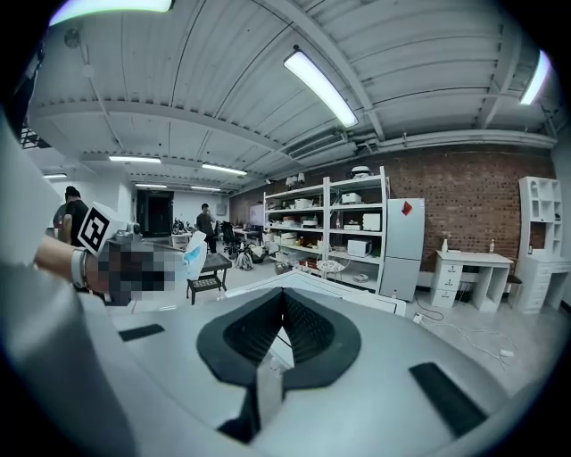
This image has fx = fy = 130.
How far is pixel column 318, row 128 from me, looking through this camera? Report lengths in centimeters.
The camera is 210.6 cm from pixel column 318, row 128.
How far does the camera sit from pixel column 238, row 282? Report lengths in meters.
Roughly 2.448 m.
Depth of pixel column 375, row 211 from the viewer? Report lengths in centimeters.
Around 226.2 cm.
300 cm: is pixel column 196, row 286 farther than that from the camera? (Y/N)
N
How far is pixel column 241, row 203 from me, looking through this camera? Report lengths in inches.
I'd say 248.4 in.
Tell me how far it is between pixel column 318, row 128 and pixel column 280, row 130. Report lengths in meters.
Straight line: 0.718 m.
